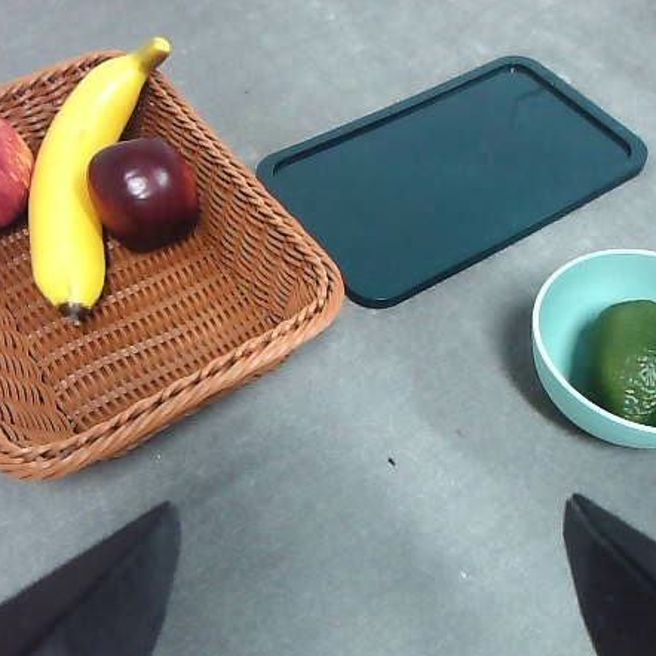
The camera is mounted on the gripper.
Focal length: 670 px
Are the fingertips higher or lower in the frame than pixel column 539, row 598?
higher
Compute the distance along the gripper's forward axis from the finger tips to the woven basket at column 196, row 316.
approximately 29 centimetres
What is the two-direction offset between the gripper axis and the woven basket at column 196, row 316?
left: 11 centimetres / down: 5 centimetres
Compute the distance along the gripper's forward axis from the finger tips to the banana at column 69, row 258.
approximately 28 centimetres
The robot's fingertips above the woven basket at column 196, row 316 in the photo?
no
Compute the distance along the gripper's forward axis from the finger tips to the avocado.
approximately 23 centimetres
